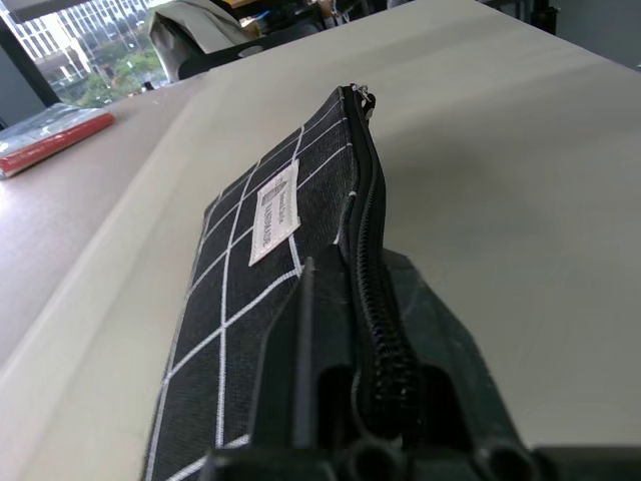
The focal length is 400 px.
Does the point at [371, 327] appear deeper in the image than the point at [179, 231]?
no
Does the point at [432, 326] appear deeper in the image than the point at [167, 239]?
no
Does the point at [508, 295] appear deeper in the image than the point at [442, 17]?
no
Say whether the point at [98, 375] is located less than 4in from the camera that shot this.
no
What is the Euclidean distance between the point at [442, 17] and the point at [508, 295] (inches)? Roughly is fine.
17in
